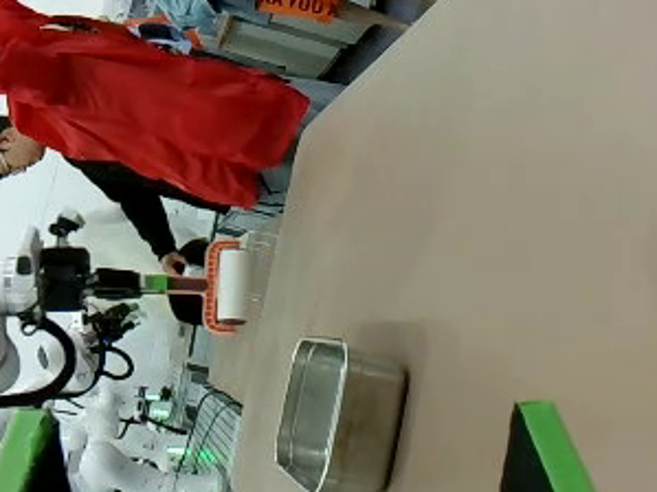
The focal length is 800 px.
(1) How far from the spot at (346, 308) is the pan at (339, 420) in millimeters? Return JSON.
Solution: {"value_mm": 254}
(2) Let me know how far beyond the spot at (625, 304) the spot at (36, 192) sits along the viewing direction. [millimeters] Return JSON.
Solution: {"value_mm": 4042}
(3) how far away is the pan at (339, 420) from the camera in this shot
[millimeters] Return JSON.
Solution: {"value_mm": 584}
